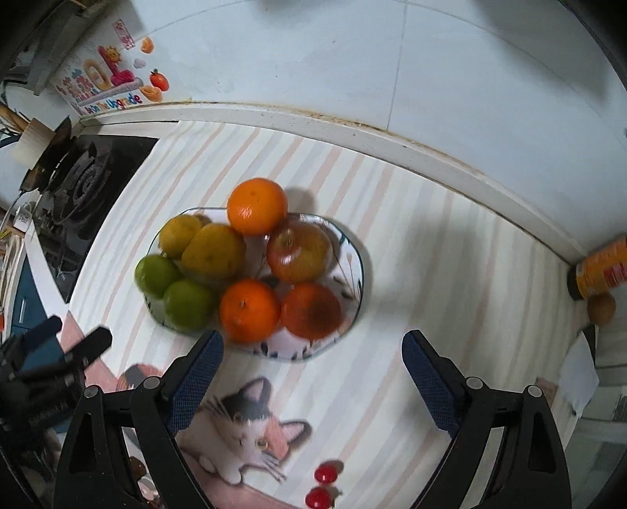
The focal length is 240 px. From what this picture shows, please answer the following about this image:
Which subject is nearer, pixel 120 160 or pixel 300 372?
pixel 300 372

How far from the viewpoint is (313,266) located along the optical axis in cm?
22.4

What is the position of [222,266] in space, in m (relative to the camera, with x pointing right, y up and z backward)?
(-0.088, -0.001, -0.230)

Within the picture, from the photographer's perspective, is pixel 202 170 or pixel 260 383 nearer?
pixel 260 383

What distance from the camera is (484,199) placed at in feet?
0.900

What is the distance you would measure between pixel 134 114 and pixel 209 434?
72.7cm

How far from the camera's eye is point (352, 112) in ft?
0.901

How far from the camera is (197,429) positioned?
22.7cm

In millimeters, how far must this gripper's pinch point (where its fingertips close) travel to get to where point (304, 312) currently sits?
76

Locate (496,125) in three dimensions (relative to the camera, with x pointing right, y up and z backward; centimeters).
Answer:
(20.6, 15.7, -17.6)

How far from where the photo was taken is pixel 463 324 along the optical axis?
24.1cm

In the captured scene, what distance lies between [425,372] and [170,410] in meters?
0.099

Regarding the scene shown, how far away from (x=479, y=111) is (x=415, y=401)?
32.9cm

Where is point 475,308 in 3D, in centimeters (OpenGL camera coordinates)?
(20.1, -5.2, -24.4)

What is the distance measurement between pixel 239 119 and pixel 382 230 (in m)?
0.308

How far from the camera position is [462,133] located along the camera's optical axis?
0.216 meters

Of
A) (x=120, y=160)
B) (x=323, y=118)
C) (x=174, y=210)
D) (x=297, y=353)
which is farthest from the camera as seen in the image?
(x=120, y=160)

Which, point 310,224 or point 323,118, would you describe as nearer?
point 310,224

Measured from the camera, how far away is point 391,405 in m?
0.223

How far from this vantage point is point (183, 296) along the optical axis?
0.220m

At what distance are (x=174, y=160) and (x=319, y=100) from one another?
0.275 m

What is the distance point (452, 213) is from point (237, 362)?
0.331 metres

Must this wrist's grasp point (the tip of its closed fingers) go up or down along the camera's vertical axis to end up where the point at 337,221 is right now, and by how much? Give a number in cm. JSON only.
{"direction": "up", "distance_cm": 9.2}

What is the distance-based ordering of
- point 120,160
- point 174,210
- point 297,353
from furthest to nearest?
point 120,160 > point 174,210 > point 297,353

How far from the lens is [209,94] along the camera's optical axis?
325mm

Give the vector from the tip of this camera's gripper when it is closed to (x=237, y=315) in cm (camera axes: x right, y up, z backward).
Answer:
(-6.9, -0.9, -8.3)

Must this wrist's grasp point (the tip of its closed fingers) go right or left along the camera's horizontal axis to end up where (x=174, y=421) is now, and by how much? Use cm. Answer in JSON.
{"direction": "left", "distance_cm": 4.8}
